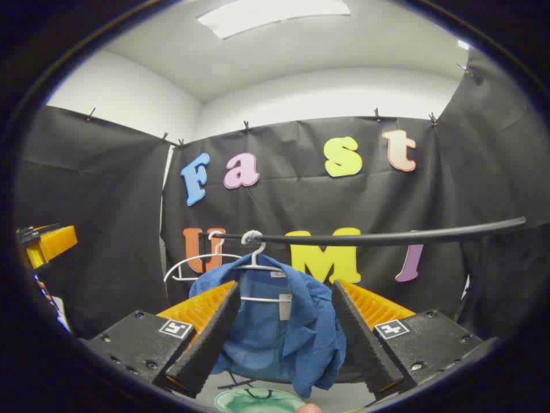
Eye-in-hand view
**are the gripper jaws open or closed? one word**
Open

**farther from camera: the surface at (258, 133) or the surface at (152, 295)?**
The surface at (258, 133)

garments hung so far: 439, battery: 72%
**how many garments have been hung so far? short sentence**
439 garments have been hung so far.

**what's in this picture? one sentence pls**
A gripper with black and orange jaws faces a blue garment on a white hanger, hung from a dark rail in front of black curtains with colourful letters on them.

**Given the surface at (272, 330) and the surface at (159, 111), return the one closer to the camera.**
The surface at (272, 330)

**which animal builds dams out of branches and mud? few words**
The beaver

